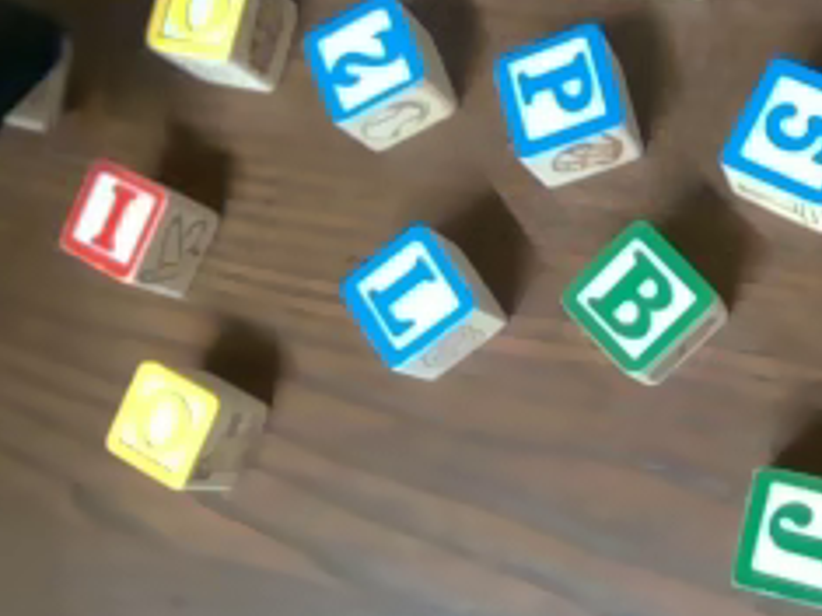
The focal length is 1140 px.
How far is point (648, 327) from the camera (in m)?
0.290
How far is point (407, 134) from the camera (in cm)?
34.2
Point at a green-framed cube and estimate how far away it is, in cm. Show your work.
Position in the image: (806, 523)
Edges: (792, 601), (819, 478)
Size in the image = √((819 - 792)² + (601 - 478)²) = 126 px
Actual size ≈ 3.1 cm
Depth = focal length × actual size / size in the image = 1140 × 3.1 / 126 = 28.0 cm
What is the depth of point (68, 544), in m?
0.375
